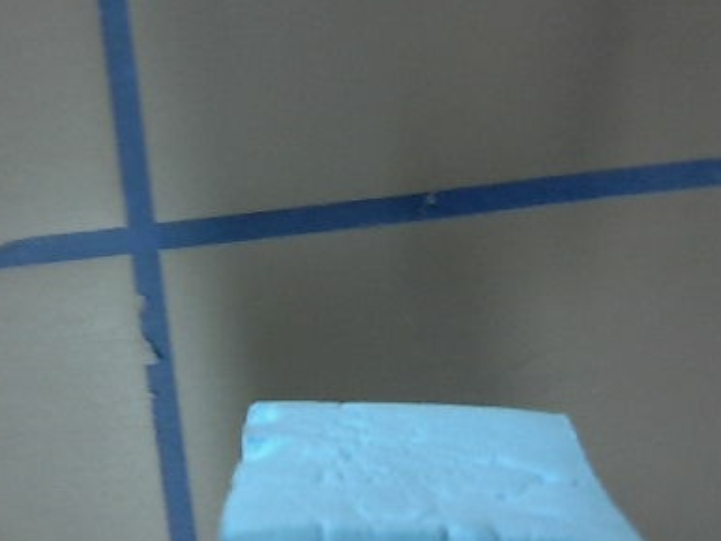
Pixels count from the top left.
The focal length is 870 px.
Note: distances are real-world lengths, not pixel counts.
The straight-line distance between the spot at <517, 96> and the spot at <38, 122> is 16.5 cm.
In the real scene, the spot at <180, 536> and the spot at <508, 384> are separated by 13.6 cm, point to point.
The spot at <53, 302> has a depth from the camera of 30.8 cm.
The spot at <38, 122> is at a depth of 29.5 cm.
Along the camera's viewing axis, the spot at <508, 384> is 31.9 cm out.
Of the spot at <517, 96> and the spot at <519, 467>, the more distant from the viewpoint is the spot at <517, 96>.
